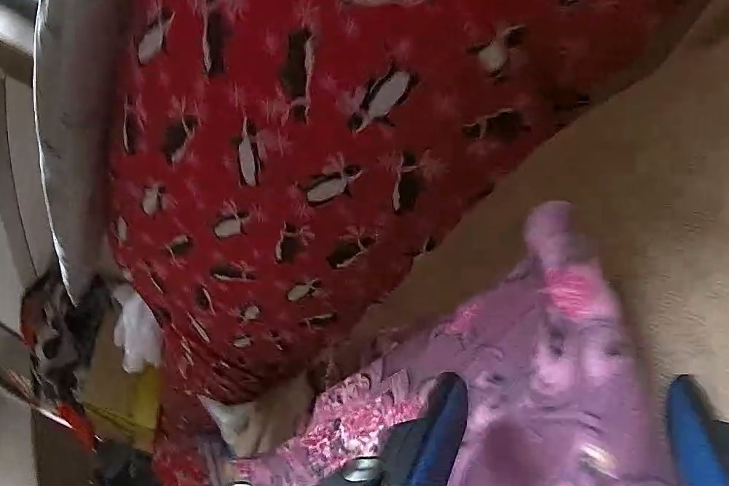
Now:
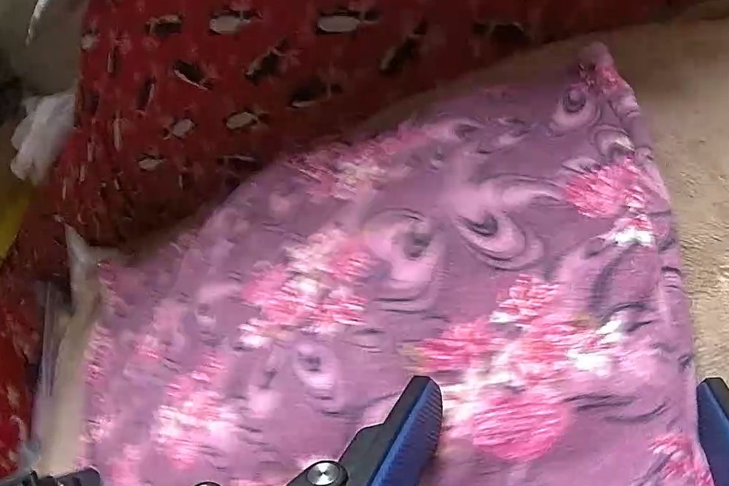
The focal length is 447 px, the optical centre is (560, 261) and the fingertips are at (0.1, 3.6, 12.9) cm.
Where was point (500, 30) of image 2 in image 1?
[496, 123]
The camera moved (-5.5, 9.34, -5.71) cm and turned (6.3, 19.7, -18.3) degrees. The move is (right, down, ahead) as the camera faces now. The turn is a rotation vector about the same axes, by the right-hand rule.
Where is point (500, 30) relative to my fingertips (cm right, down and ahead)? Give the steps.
Same point in image 1: (496, 123)
Lens distortion: large, but it has little effect on this depth
Without the rotation = (496, 123) rotated by (-6.3, -19.7, 18.3) degrees = (376, 125)
Parallax in x = 376 - 500 = -124 px
Pixels from centre = 376 - 560 = -184 px
Depth = (focal length * move right - pixels from centre * move ahead) / parallax = (447 * (-5.5) - (-184) * (-5.71)) / (-124) = (-2458.5 - 1050.64) / (-124) = -3509.14 / (-124) = 28.3 cm
Right of the camera ≈ -4.2 cm
Down from the camera ≈ -16.3 cm
From the fingertips = (right, down, depth) - fingertips = (-4.2, -16.3, 28.3) - (0.1, 3.6, 12.9) = (-4.3, -19.9, 15.4) cm
Between the fingers? no
